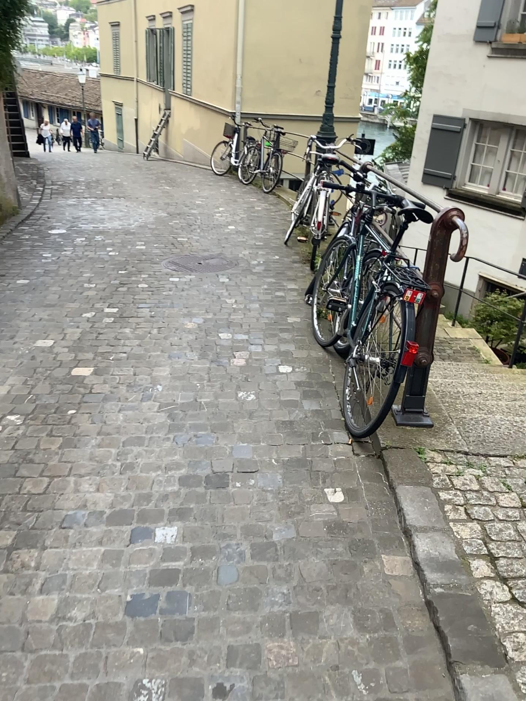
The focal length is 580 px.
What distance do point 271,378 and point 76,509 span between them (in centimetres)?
135

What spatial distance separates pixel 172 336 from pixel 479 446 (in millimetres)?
1994

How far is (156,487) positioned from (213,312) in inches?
81.6

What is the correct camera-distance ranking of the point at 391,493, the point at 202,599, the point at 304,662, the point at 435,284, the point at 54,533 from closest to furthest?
the point at 304,662 → the point at 202,599 → the point at 54,533 → the point at 391,493 → the point at 435,284

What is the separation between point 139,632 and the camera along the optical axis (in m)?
1.64

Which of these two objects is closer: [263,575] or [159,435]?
[263,575]

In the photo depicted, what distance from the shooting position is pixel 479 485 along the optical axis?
7.31 feet

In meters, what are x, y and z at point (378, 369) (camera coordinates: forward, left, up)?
(2.66, -0.53, -0.12)

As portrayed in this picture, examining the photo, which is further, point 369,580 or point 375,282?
point 375,282

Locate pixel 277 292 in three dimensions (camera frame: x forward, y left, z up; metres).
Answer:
(4.65, -0.12, 0.40)

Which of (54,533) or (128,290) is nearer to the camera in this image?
(54,533)

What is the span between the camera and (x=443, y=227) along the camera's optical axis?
2.31m

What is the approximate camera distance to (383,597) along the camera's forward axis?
5.76 feet

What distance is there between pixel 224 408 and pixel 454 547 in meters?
1.30

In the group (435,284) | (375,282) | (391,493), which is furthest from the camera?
(375,282)

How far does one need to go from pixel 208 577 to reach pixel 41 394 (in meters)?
1.55

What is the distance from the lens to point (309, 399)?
2.94 meters

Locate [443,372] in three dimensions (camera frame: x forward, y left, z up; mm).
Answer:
(3924, -1230, -200)

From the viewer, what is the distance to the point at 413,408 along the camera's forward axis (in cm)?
270

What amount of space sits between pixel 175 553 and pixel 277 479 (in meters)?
0.55

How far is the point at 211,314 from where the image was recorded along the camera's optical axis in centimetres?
411

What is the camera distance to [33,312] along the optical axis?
407cm

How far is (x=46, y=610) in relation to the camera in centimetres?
171
